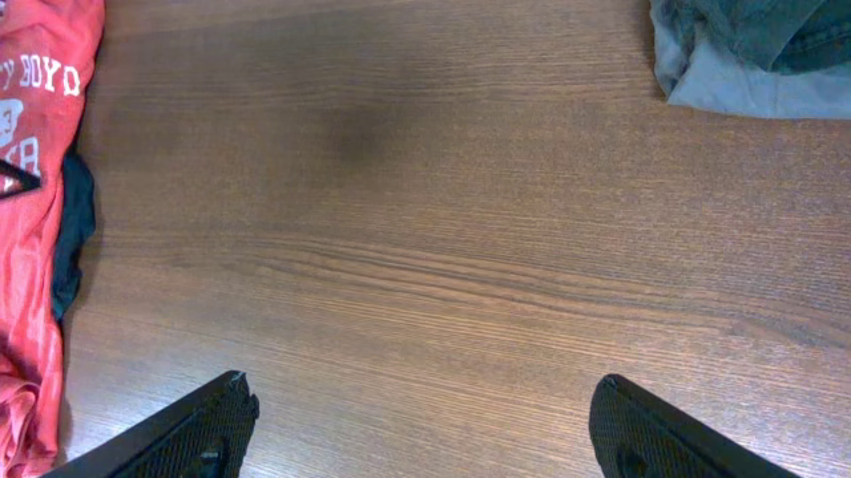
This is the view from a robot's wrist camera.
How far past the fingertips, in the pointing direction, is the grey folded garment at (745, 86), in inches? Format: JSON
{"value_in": 9.1}

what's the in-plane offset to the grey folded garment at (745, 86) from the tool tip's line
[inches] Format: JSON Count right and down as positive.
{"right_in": 8.4, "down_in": -1.8}

